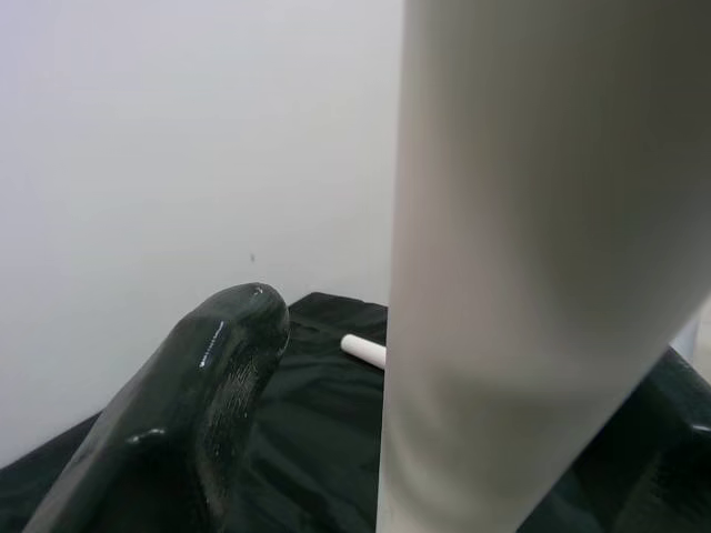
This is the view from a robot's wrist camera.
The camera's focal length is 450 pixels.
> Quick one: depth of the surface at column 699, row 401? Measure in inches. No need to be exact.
Depth: 2 in.
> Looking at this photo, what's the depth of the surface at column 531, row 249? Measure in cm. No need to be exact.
I'd estimate 6 cm.
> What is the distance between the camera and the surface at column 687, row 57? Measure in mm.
That's 59 mm.
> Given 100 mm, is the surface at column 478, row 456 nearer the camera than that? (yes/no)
yes
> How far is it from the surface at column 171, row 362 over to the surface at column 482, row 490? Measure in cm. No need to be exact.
About 5 cm apart.
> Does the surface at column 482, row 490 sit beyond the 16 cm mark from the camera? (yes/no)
no
